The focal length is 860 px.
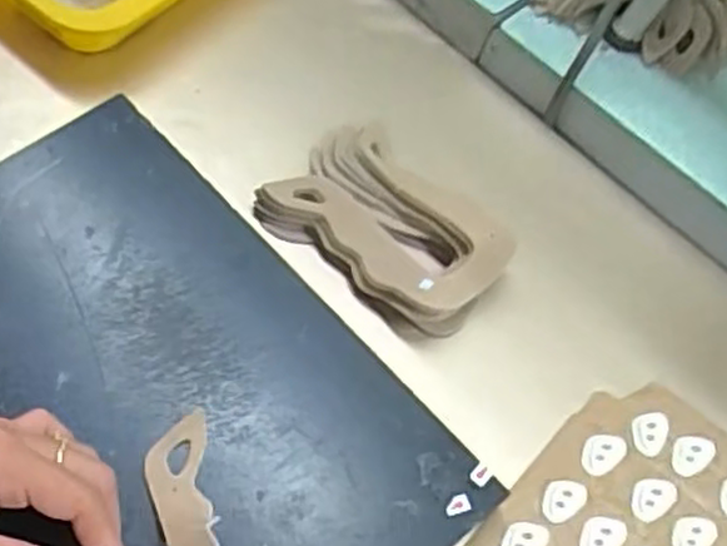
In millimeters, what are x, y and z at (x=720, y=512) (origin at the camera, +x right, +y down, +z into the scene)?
(168, 119, 460)

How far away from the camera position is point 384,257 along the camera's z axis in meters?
0.483

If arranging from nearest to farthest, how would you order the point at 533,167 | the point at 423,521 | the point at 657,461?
the point at 423,521 < the point at 657,461 < the point at 533,167

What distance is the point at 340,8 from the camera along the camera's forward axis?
23.11 inches

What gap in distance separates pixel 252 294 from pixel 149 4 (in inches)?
7.85

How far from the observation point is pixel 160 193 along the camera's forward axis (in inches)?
18.09

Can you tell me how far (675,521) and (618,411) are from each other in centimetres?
5.9

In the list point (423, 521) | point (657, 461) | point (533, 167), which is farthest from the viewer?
point (533, 167)

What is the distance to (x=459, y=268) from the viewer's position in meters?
0.481

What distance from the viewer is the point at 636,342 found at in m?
0.503

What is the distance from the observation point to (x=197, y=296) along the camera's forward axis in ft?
1.410

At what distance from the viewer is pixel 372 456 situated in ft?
1.337

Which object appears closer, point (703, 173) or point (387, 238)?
point (387, 238)

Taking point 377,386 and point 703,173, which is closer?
point 377,386

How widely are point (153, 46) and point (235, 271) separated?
6.84 inches

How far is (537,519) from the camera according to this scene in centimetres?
43.5

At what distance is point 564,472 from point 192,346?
0.639 feet

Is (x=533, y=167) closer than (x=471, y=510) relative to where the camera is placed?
No

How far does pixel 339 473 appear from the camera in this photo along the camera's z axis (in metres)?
0.400

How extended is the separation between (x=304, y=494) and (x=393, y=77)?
0.920ft

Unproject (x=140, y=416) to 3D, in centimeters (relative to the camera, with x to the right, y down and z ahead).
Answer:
(-10.6, 6.8, 39.6)

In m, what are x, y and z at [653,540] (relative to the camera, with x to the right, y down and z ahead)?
(0.134, 0.130, 0.445)

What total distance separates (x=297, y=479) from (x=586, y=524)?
0.144 metres
